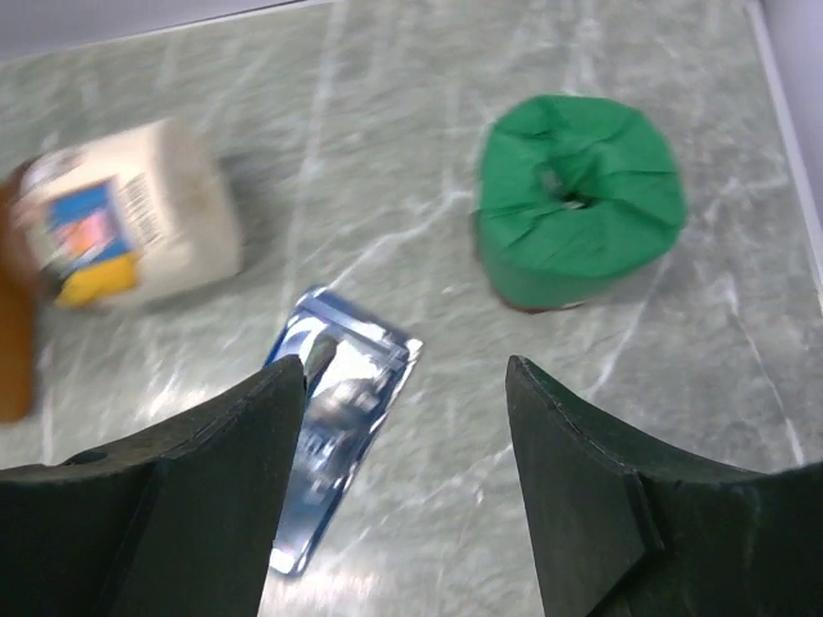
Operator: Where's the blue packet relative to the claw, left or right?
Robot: I'm going with left.
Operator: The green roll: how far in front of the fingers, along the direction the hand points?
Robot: Roughly 14.8 centimeters ahead of the tips.
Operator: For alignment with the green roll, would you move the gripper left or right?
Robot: I'd say right.
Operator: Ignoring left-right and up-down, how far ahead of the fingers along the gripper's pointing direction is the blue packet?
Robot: Around 13.3 centimeters to go.
